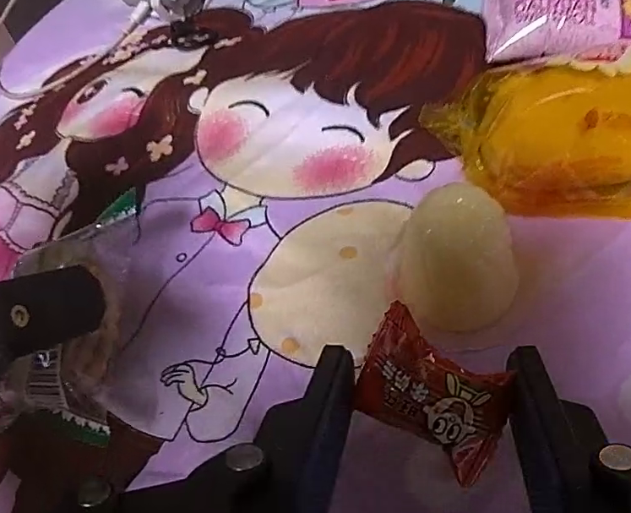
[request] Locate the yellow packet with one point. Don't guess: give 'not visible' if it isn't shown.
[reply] (584, 135)
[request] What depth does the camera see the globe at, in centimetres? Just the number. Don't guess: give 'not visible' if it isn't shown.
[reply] not visible
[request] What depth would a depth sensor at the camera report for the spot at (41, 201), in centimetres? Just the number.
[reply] 23.2
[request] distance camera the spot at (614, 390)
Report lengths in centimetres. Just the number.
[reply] 12.9
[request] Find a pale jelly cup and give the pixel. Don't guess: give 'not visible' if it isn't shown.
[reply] (458, 262)
